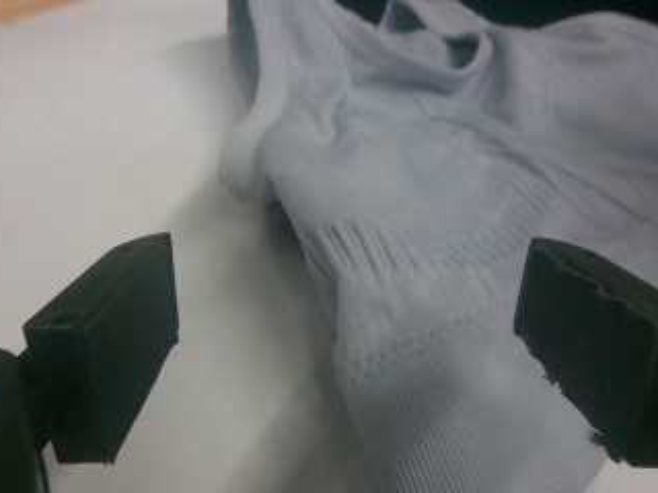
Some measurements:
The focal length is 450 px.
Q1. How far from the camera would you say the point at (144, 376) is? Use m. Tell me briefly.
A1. Somewhere near 0.081 meters.

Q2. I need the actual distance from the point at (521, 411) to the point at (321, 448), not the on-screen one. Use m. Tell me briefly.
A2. Somewhere around 0.061 meters.

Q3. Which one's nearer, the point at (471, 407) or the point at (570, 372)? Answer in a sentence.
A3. The point at (570, 372) is nearer the lens.

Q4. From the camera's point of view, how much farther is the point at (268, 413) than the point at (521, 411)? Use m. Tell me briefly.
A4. by 0.022 meters

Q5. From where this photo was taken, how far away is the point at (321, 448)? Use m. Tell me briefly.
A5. Around 0.143 meters.

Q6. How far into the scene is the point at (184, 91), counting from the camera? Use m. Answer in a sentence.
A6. The camera is 0.254 meters from the point at (184, 91).

